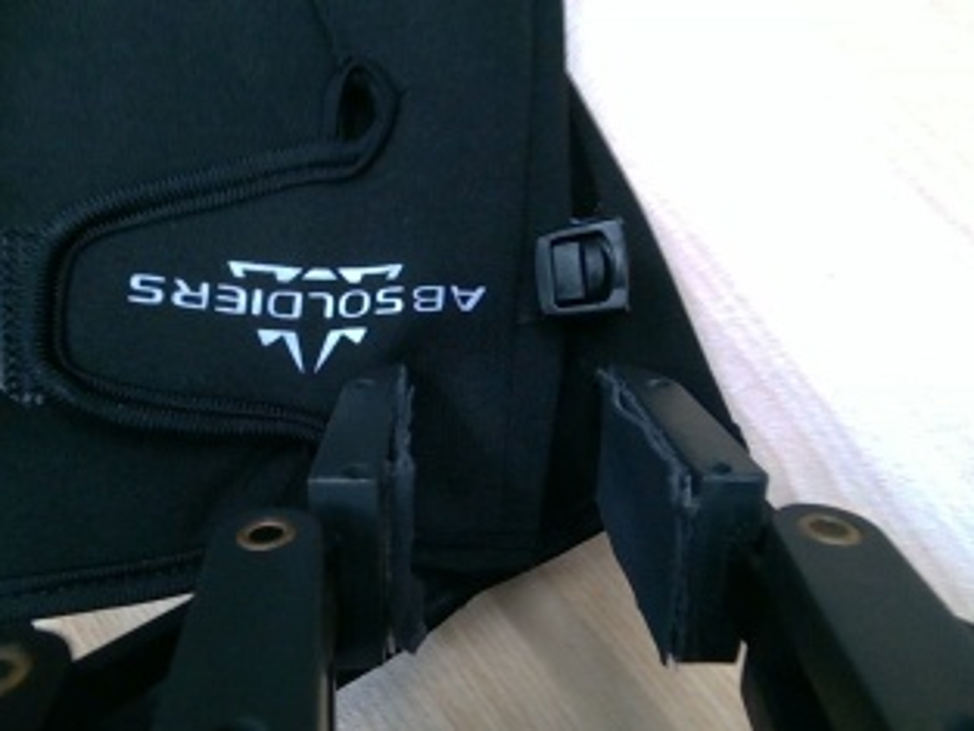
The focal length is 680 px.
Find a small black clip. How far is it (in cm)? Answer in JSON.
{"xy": [583, 272], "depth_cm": 9.5}
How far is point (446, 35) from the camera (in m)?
0.103
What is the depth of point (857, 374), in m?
0.118
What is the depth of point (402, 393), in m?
0.090
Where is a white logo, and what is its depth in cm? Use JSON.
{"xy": [281, 293], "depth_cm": 9.6}
